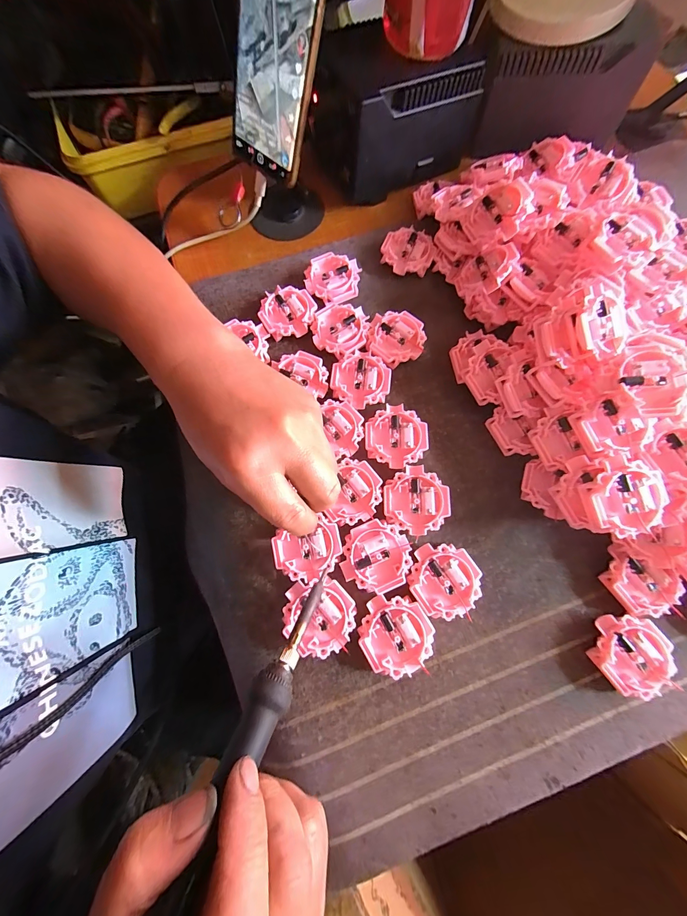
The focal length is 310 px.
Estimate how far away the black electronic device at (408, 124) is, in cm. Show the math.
Edge pixels: (377, 21), (377, 203)
Actual size ~ 18.9 cm
Apparent size = 203 - 21 = 182 px
Depth = focal length * actual size / apparent size = 310 * 18.9 / 182 = 32.2 cm
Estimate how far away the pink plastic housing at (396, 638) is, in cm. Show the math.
Edge pixels: (396, 596), (396, 680)
Actual size ~ 6.3 cm
Apparent size = 680 - 596 = 84 px
Depth = focal length * actual size / apparent size = 310 * 6.3 / 84 = 23.2 cm
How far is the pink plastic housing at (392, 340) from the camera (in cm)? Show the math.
Edge pixels: (366, 339), (426, 339)
Actual size ~ 5.7 cm
Apparent size = 426 - 366 = 60 px
Depth = focal length * actual size / apparent size = 310 * 5.7 / 60 = 29.4 cm
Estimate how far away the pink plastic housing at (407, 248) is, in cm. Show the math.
Edge pixels: (380, 251), (435, 251)
Actual size ~ 5.6 cm
Apparent size = 435 - 380 = 55 px
Depth = focal length * actual size / apparent size = 310 * 5.6 / 55 = 31.6 cm
